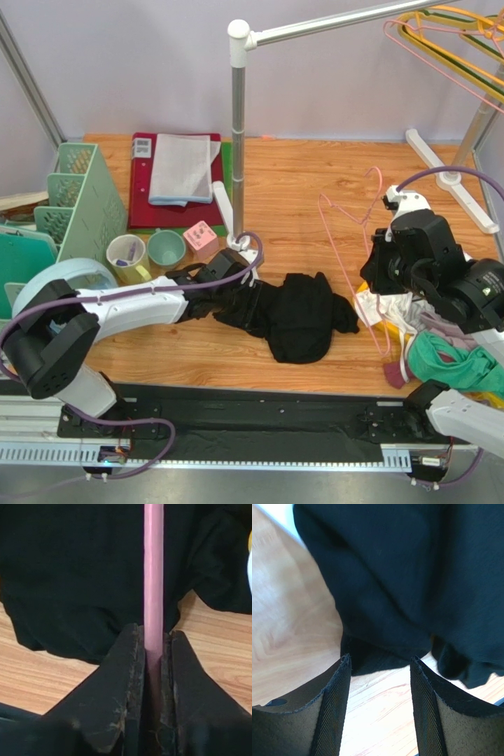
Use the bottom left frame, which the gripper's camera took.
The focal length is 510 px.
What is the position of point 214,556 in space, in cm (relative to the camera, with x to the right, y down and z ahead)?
(6.3, -5.2, 35.3)

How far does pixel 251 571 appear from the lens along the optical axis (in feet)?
1.02

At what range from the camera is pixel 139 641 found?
12.6 cm

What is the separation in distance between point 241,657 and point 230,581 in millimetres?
66

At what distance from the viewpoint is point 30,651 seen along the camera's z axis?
17.19 inches

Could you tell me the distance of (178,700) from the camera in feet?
0.30

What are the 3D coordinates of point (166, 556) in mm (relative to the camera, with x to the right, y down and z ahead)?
(29, -51, 348)

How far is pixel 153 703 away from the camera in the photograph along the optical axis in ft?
0.33

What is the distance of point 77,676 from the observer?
0.43 meters

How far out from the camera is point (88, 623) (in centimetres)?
36.2

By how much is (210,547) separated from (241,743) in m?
0.33

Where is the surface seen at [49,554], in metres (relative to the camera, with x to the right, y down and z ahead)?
(-0.053, -0.053, 0.352)

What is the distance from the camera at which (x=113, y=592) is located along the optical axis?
345 mm

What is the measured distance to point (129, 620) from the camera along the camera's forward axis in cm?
35.6
